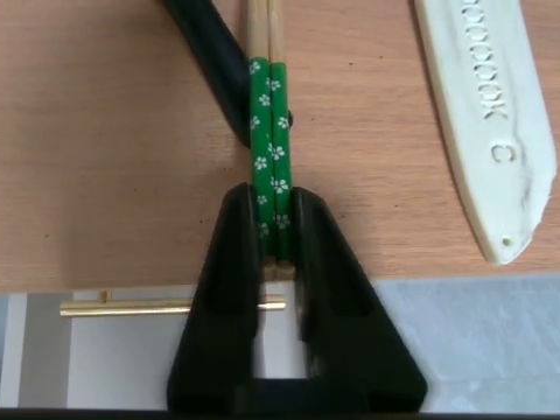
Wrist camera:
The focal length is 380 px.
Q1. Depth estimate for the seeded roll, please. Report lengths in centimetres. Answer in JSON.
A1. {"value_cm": null}

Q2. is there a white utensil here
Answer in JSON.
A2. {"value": true}

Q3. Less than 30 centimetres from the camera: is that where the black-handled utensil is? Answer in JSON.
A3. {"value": true}

